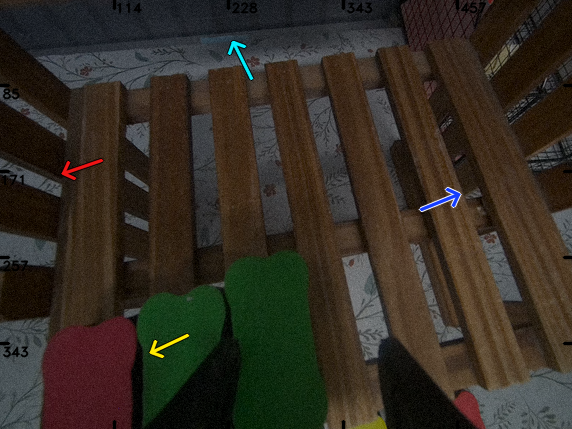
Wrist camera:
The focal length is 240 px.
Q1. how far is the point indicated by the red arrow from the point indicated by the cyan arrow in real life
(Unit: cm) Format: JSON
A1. {"answer_cm": 31.2}

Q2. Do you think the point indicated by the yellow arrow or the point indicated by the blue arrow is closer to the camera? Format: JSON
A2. {"answer": "point indicated by the yellow arrow"}

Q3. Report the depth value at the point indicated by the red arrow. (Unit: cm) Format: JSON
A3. {"answer_cm": 15.5}

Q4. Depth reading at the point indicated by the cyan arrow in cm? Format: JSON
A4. {"answer_cm": 37.1}

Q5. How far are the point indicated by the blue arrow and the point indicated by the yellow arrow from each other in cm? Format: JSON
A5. {"answer_cm": 17.0}

